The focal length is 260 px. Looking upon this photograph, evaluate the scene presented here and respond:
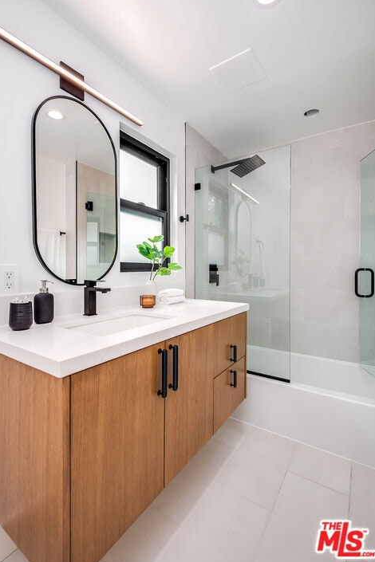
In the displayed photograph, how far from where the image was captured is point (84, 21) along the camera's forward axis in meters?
1.31

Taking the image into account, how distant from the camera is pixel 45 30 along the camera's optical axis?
122 centimetres

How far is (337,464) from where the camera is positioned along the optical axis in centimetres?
152

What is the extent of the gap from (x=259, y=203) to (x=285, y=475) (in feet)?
5.88

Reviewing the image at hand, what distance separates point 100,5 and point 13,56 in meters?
0.49

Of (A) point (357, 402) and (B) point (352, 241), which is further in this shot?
(B) point (352, 241)

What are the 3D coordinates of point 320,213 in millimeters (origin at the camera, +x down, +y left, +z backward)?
(-650, -1274, -2515)

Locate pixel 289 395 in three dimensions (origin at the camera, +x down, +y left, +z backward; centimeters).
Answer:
(77, -68, -176)

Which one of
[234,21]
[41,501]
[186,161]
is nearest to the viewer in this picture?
[41,501]

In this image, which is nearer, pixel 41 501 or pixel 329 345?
pixel 41 501

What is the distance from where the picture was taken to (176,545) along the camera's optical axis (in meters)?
1.04

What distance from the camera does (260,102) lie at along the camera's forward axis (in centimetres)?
194

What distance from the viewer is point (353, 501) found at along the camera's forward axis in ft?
4.16

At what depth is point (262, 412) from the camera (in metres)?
1.84

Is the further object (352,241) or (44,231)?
(352,241)

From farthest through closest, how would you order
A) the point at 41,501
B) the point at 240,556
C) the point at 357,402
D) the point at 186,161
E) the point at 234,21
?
1. the point at 186,161
2. the point at 357,402
3. the point at 234,21
4. the point at 240,556
5. the point at 41,501

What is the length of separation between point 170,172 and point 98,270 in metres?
1.09

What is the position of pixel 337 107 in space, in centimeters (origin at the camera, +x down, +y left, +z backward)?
(-134, -116, -201)

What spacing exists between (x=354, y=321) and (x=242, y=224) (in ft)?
4.43

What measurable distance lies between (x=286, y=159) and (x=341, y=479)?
6.65 ft

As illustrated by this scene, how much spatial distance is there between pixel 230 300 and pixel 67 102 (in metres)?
1.70

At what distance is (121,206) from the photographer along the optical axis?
1727 mm

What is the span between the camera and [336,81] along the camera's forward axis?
172 centimetres
